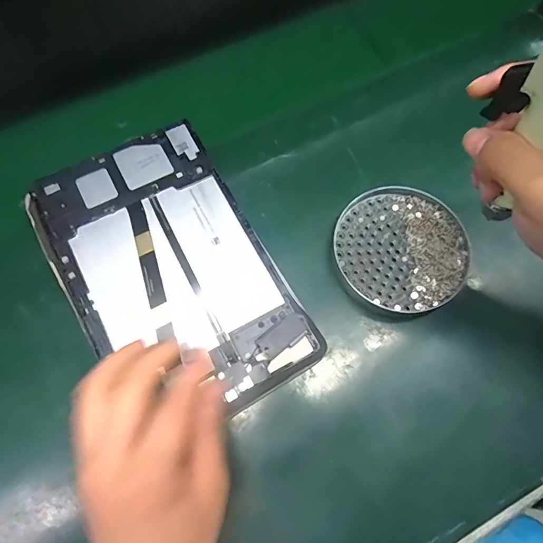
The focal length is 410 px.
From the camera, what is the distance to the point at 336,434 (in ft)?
1.04

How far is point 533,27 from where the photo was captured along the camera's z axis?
0.44 metres

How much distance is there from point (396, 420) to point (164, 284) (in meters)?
0.21

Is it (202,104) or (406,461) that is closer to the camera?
(406,461)

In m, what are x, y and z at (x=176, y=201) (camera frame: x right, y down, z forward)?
(-0.081, -0.060, 0.350)

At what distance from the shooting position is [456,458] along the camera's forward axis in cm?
31.4

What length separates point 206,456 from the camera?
23.9 centimetres

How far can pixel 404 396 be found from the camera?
1.075ft

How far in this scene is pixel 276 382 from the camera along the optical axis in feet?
1.00

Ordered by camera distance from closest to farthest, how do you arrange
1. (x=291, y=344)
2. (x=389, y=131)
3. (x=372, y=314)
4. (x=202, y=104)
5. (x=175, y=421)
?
(x=175, y=421)
(x=291, y=344)
(x=372, y=314)
(x=389, y=131)
(x=202, y=104)

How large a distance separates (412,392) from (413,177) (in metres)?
0.20

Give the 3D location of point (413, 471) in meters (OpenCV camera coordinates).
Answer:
(0.107, 0.151, 0.309)

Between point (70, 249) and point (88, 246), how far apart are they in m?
0.01

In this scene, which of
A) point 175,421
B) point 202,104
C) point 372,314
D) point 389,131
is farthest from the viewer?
point 202,104

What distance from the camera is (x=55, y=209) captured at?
34.1cm

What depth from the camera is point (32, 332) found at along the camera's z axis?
340 mm

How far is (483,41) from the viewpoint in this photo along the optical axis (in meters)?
0.50

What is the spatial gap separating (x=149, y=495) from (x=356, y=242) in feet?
0.81

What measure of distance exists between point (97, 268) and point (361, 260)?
21.9 centimetres

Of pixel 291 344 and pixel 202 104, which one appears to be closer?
pixel 291 344

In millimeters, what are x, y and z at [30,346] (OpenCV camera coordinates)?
(-198, 61, 337)

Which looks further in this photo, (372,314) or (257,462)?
(372,314)

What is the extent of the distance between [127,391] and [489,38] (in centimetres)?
55.5
